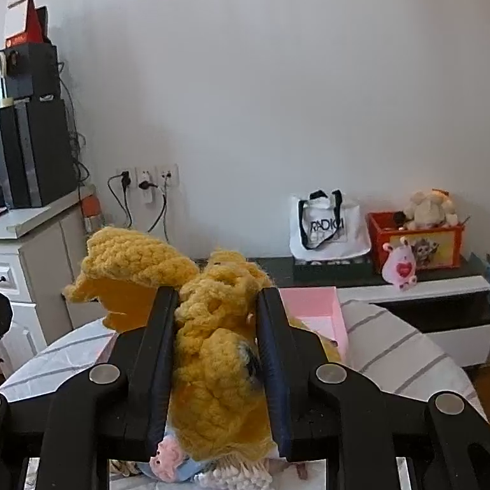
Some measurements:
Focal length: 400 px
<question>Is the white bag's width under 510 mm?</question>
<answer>Yes.</answer>
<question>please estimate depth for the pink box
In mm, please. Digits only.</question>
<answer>559</answer>
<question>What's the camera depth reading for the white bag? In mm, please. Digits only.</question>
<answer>1390</answer>
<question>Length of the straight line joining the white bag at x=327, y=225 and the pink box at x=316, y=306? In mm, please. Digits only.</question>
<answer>874</answer>
